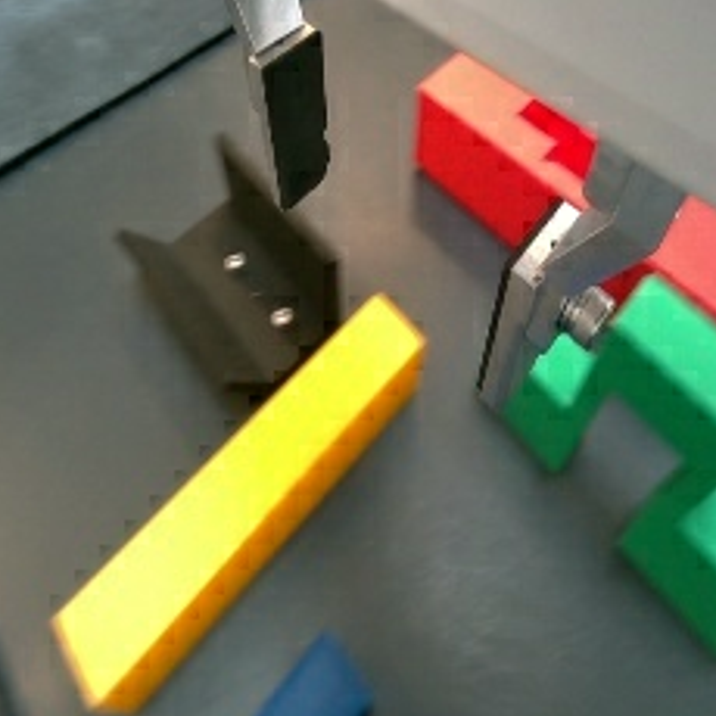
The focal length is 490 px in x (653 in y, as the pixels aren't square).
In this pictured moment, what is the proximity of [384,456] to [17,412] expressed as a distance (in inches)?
8.89

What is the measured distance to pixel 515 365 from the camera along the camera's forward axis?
125 mm

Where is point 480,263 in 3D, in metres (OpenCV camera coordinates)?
(0.087, -0.050, 0.344)

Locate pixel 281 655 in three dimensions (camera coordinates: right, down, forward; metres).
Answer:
(-0.038, 0.110, 0.237)

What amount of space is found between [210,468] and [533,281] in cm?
18.1

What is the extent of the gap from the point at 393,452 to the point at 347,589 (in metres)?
0.064

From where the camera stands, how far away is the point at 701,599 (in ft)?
0.738

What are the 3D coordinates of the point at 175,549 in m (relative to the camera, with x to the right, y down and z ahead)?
(-0.084, 0.066, 0.223)

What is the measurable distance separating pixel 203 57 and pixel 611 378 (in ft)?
1.356

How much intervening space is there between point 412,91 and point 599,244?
1.202 feet

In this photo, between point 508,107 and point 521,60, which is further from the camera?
point 508,107

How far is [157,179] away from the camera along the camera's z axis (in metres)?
0.385

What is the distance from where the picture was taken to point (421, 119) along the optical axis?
14.01 inches

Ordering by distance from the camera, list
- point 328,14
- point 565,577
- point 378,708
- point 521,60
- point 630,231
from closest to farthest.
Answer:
point 521,60
point 630,231
point 378,708
point 565,577
point 328,14

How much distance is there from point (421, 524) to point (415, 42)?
35.4 cm

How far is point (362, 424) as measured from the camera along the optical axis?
0.865 ft

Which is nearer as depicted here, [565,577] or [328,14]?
[565,577]

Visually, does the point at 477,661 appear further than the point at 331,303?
No

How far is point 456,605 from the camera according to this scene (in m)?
0.246

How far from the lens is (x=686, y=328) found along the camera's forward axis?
0.195m

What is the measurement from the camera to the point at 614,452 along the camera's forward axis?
0.921ft

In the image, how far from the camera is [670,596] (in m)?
0.241

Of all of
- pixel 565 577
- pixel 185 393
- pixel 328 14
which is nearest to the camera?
pixel 565 577
